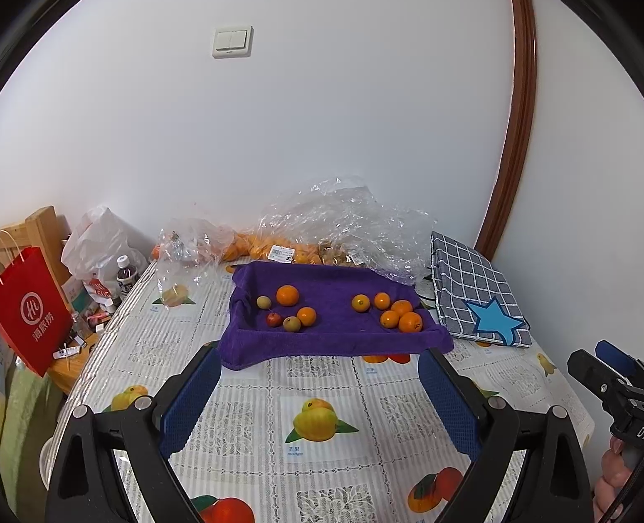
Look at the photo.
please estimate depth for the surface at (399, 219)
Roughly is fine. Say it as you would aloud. nineteen inches
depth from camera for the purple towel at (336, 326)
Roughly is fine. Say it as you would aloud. seventeen inches
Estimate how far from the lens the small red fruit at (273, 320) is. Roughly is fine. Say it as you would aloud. sixteen inches
